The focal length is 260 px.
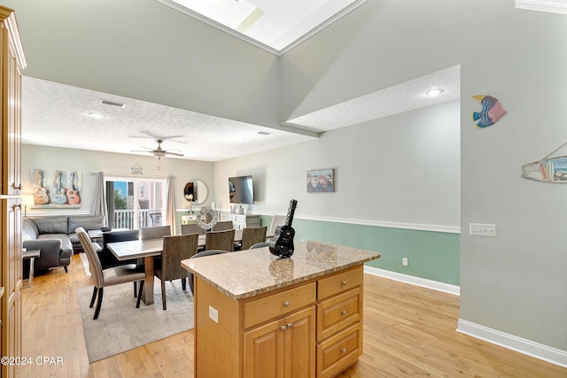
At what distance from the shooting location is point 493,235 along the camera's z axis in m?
2.44

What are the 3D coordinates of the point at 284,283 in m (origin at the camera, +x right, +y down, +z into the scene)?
(0.01, 0.54, 1.48)

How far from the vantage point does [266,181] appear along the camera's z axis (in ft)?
22.0

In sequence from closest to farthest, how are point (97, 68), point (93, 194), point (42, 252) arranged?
1. point (97, 68)
2. point (42, 252)
3. point (93, 194)

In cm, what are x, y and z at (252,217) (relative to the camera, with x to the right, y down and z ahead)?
(-82, 74, 684)

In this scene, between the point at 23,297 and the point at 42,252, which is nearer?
the point at 23,297

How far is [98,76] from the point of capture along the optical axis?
297 centimetres

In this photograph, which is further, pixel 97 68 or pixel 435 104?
pixel 435 104

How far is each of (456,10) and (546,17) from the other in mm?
745

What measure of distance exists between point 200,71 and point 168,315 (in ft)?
10.4

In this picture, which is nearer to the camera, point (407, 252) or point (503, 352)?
point (503, 352)

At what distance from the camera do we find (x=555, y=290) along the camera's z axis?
213 cm

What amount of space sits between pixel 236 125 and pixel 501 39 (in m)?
3.39

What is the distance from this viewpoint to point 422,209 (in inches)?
150

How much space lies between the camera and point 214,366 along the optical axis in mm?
1586

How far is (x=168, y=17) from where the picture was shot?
3354mm

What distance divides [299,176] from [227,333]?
4.49 m

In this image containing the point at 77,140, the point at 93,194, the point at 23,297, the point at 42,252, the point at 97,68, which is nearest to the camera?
the point at 97,68

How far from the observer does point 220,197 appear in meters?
8.66

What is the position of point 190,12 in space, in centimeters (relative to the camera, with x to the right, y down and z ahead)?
(-124, -234, 348)

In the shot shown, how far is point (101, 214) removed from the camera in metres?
6.80

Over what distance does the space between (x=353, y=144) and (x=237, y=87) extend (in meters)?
2.20

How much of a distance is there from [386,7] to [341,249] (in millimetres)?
2911
